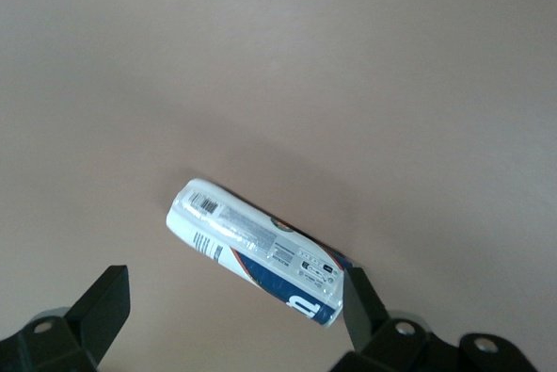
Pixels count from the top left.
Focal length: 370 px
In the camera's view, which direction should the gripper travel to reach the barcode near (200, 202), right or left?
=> Left
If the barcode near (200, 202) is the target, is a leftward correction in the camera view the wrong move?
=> No
